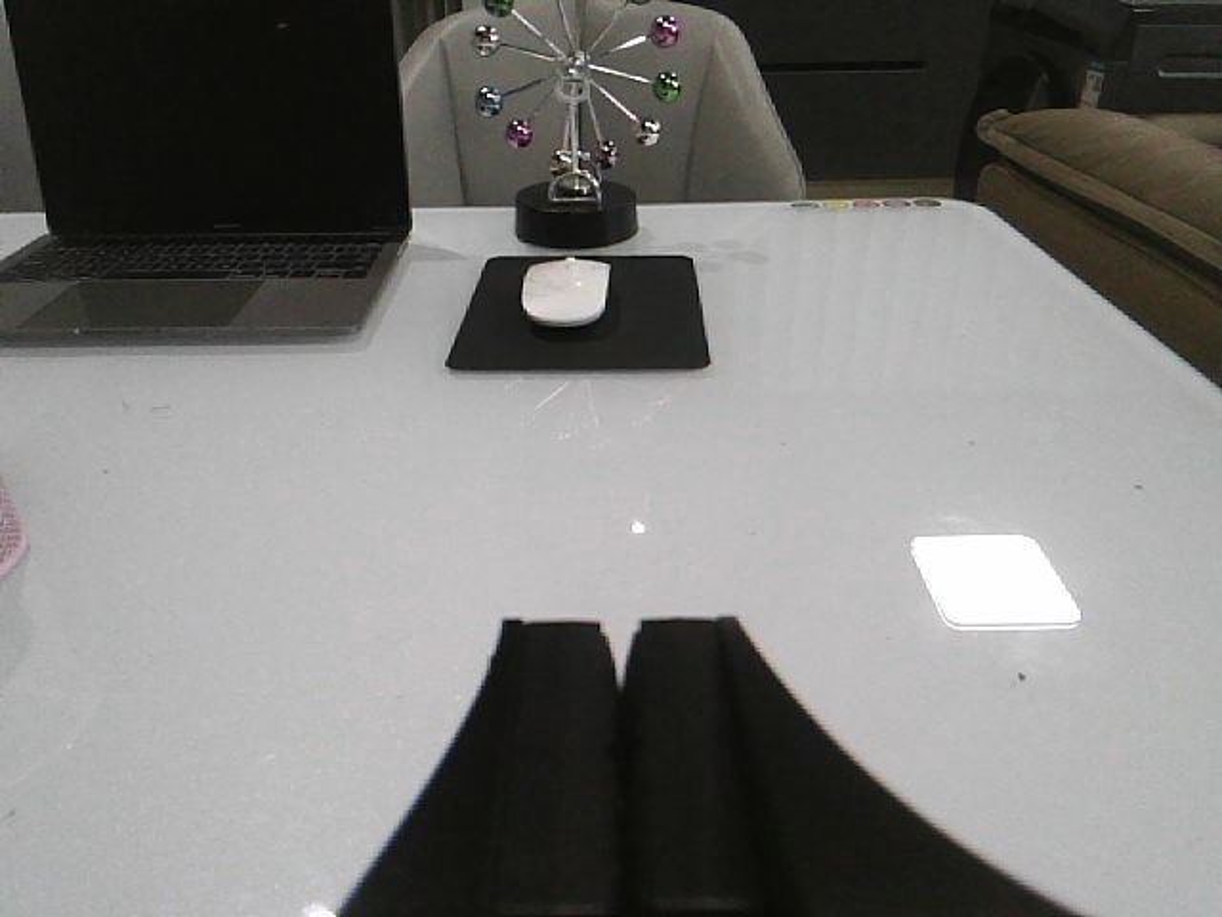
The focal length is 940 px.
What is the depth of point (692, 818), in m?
0.083
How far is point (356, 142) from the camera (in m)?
0.766
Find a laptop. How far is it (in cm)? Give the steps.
Location: (218, 138)
Opposite edges: (39, 170), (405, 170)
Apparent span = 405 - 39 = 366 px
Actual span: about 29.7 cm
Distance = focal length * actual span / apparent span = 940 * 29.7 / 366 = 76.3 cm
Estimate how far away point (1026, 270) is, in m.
0.711
